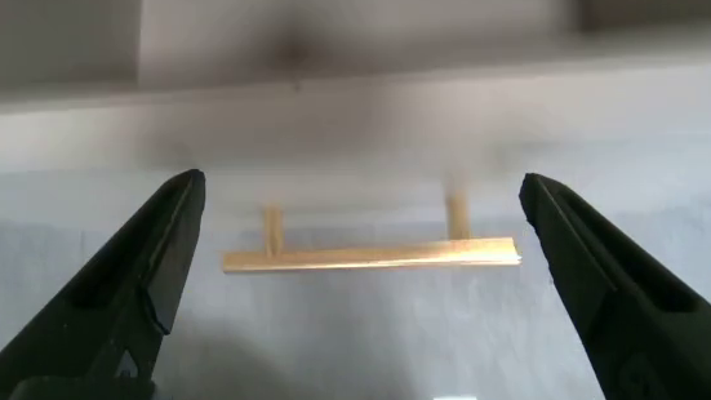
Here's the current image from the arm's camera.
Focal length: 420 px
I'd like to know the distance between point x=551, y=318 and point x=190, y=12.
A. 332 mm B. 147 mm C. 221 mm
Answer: A
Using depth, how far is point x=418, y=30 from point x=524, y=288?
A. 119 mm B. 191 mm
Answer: B
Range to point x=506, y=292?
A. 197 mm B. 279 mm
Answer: B
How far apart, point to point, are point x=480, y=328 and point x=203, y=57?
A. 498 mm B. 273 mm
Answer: B
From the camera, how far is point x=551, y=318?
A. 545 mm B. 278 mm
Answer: B
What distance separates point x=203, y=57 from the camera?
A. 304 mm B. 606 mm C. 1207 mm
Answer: A
